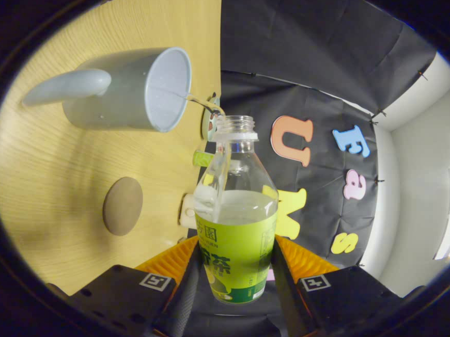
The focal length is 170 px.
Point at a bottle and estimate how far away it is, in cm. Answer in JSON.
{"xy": [235, 195], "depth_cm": 10.0}
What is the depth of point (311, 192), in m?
0.896
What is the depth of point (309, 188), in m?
0.897
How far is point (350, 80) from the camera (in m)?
0.810
